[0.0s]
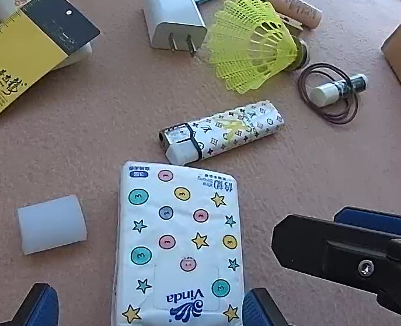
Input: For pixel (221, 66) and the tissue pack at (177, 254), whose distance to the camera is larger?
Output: pixel (221, 66)
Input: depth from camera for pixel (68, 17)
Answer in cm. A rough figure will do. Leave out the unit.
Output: 19
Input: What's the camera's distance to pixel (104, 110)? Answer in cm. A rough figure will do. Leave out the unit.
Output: 20
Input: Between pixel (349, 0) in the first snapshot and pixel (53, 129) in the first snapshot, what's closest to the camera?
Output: pixel (53, 129) in the first snapshot
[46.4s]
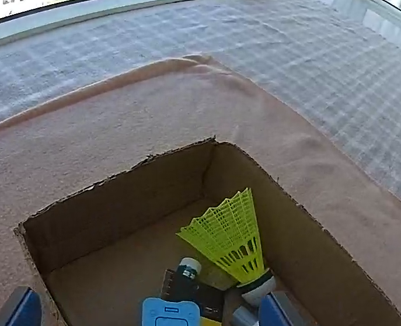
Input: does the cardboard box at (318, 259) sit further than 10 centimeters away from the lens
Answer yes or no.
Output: Yes.
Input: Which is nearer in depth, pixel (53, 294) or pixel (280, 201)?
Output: pixel (53, 294)
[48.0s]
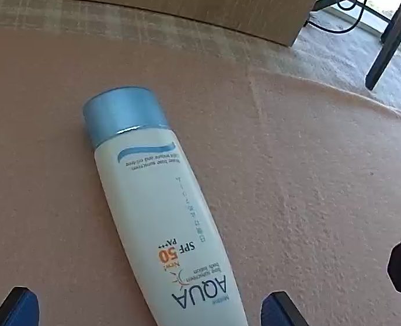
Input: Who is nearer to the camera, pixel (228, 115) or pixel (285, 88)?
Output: pixel (228, 115)
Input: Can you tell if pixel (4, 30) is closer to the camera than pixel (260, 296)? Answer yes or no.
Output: No.
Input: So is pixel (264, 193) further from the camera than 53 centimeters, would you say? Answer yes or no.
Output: No.
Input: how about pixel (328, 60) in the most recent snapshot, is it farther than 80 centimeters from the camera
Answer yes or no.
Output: No.
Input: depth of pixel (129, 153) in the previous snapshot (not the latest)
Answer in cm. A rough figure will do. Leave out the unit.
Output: 34
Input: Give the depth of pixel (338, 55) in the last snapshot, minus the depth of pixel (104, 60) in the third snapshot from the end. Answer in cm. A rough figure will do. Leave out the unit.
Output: 18
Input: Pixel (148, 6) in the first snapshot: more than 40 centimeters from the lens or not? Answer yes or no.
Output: No.
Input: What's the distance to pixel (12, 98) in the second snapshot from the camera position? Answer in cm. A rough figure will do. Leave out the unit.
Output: 37
